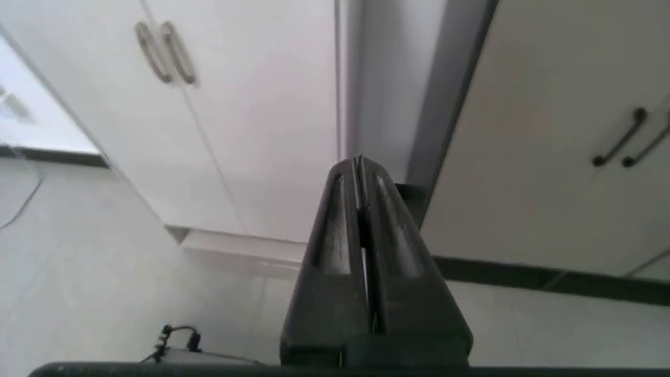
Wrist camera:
depth to the surface at [325, 161] (centimetres):
75.8
